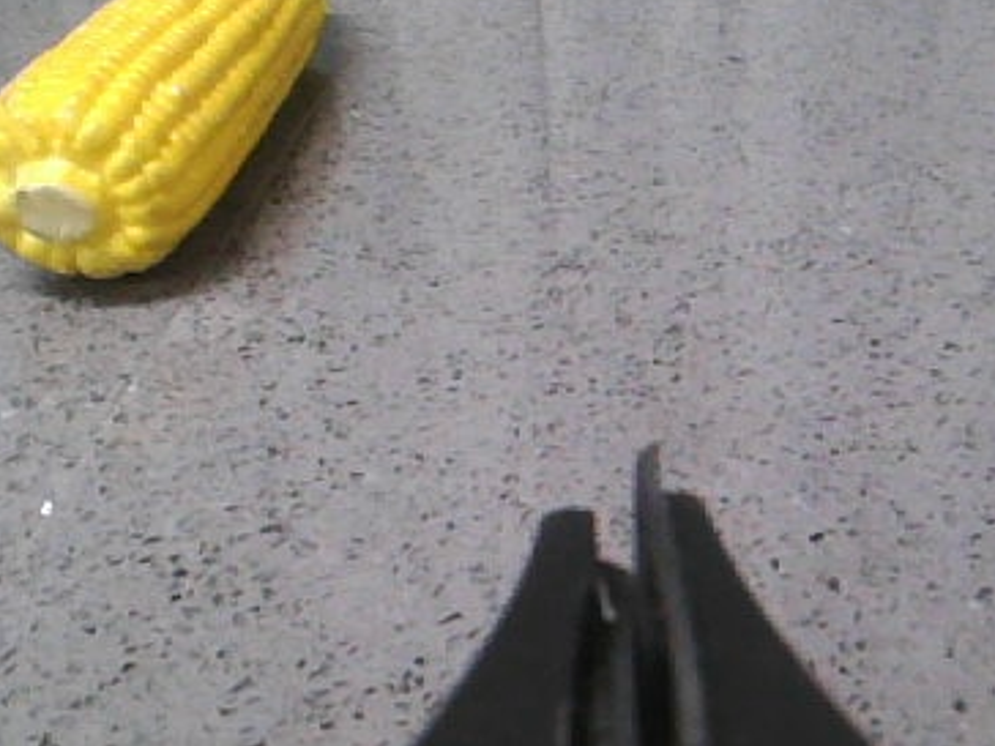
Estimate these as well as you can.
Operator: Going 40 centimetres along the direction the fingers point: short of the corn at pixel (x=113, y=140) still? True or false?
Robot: False.
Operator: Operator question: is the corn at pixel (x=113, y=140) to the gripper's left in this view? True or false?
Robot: True.
